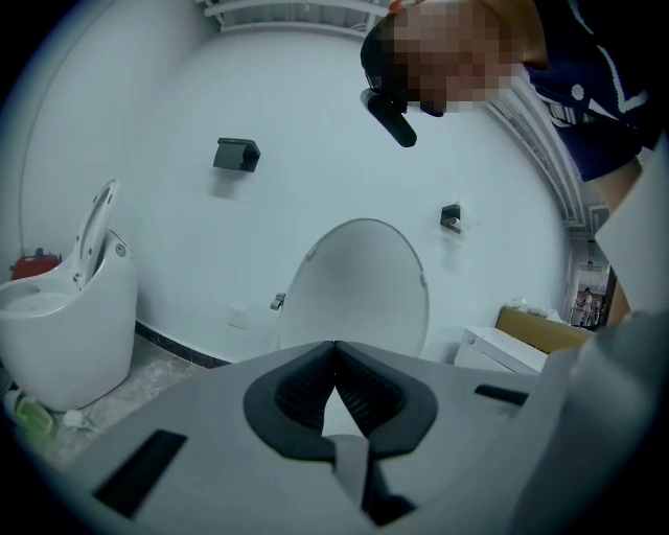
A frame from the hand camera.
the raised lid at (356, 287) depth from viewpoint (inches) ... 15
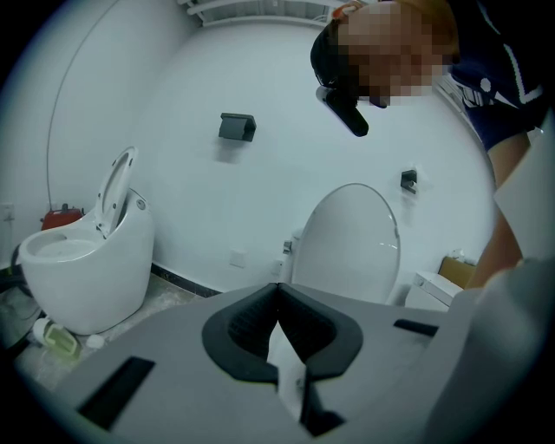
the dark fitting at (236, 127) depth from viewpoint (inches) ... 23
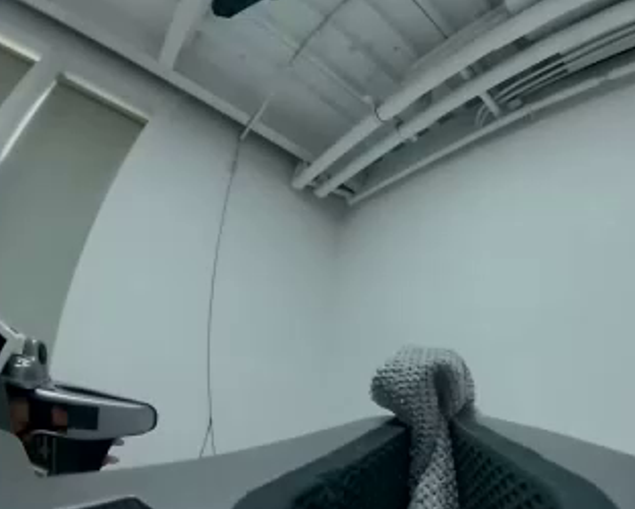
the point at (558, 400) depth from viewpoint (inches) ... 35
